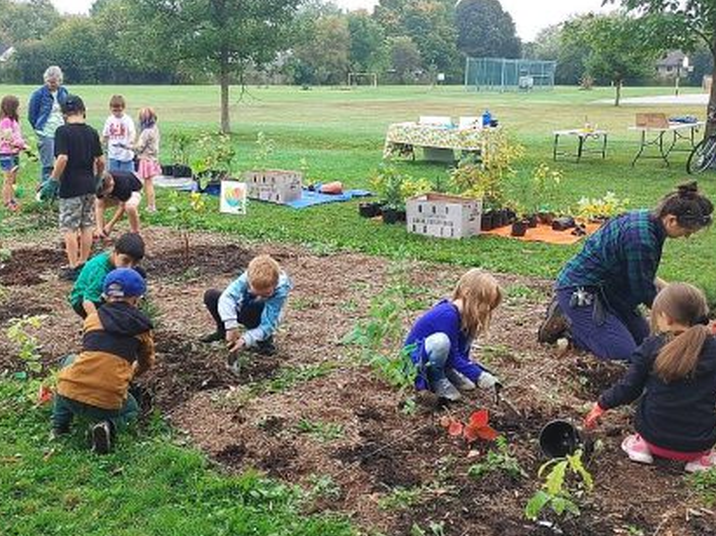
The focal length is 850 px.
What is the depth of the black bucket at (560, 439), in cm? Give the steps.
Edges: (538, 439), (582, 439)
Actual size ~ 23.4 cm
Size in pixels = 582 - 538 = 44 px
Depth = focal length * actual size / size in pixels = 850 * 23.4 / 44 = 452.0 cm
